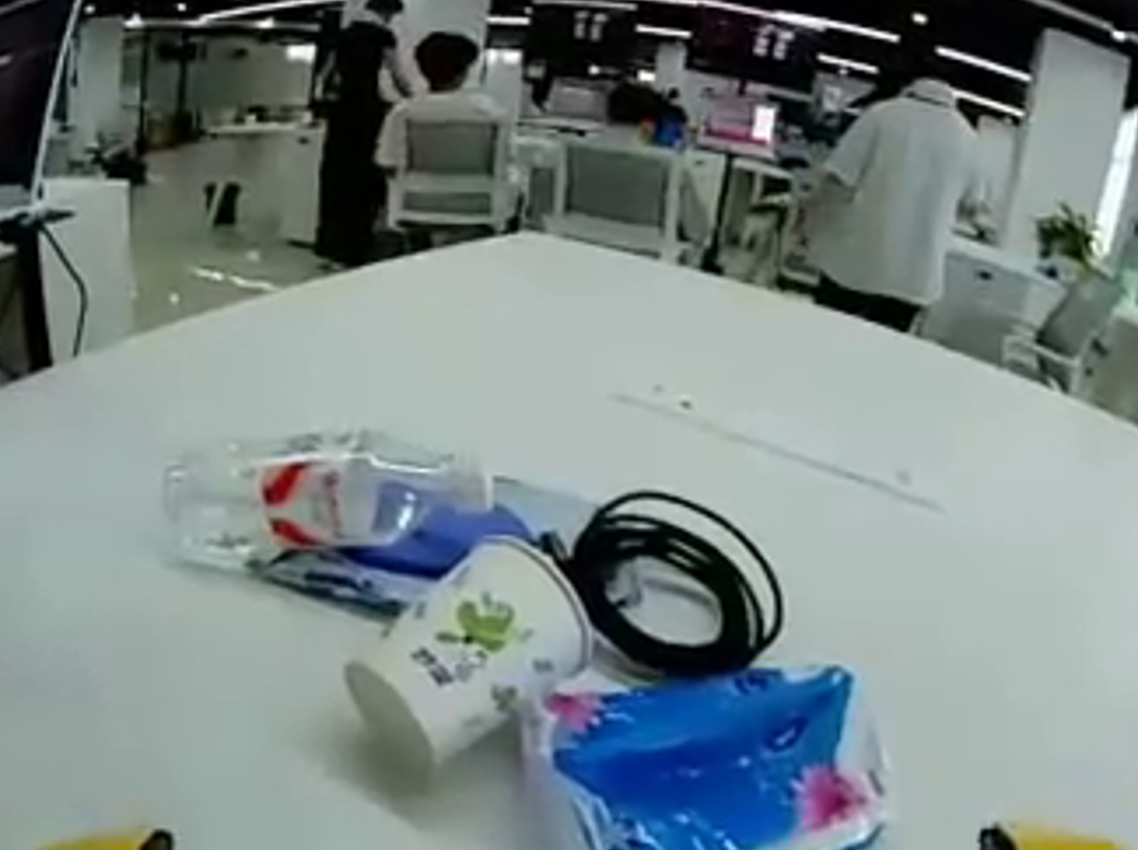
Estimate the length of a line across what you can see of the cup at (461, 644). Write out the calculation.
Physical size ≈ 5.4 cm
Edge pixels: (428, 596), (510, 714)
Apparent size = sqrt((510 - 428)^2 + (714 - 596)^2) = 144 px
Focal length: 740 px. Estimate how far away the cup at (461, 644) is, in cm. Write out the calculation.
Depth = focal length * physical size / apparent size = 740 * 5.4 / 144 = 27.8 cm
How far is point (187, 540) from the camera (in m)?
0.375
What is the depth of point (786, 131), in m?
2.998
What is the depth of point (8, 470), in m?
0.414
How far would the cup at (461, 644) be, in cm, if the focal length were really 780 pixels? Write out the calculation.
Depth = focal length * physical size / apparent size = 780 * 5.4 / 144 = 29.2 cm
